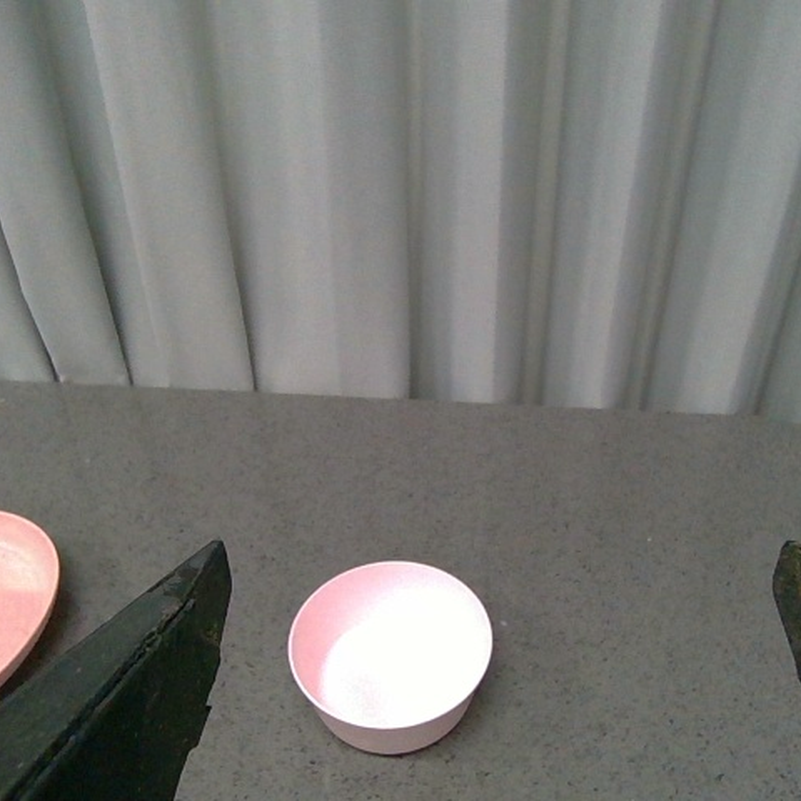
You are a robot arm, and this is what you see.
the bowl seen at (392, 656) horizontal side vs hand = left
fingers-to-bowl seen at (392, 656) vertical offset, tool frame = 0.290 m down
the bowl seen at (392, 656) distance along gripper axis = 0.220 m
